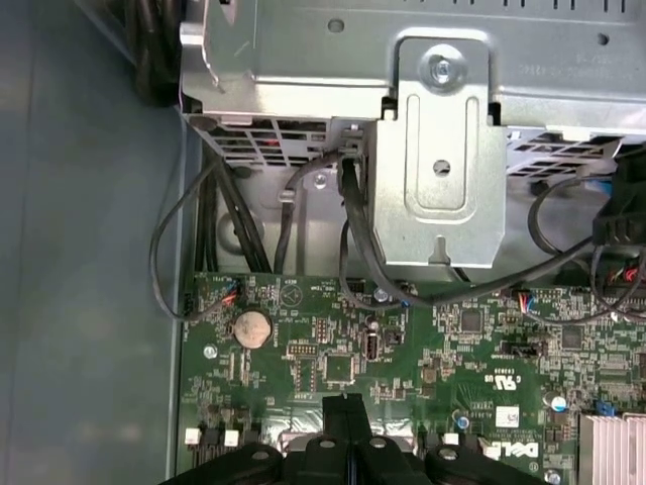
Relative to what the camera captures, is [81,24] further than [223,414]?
No

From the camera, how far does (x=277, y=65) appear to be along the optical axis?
147mm

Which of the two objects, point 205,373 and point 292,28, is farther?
point 205,373

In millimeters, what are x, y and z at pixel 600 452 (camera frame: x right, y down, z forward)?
(151, 111, 214)

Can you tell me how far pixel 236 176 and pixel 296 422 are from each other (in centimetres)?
14.7

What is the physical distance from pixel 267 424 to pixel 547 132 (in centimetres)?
19.8

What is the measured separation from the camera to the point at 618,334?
226mm

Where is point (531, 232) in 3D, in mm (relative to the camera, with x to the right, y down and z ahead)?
(114, -7, 216)

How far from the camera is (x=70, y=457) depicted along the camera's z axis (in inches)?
5.04

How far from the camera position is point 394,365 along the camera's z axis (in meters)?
0.224

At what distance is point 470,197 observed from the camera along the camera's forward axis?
0.145 m

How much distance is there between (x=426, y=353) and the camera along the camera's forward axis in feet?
0.738

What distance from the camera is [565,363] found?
0.739 ft

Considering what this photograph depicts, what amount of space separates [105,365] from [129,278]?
0.036 m

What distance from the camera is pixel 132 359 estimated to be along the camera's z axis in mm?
170

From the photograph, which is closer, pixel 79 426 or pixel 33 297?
pixel 33 297

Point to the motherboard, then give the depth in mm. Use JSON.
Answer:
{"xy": [333, 353], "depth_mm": 224}

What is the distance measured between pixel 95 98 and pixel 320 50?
8.0cm
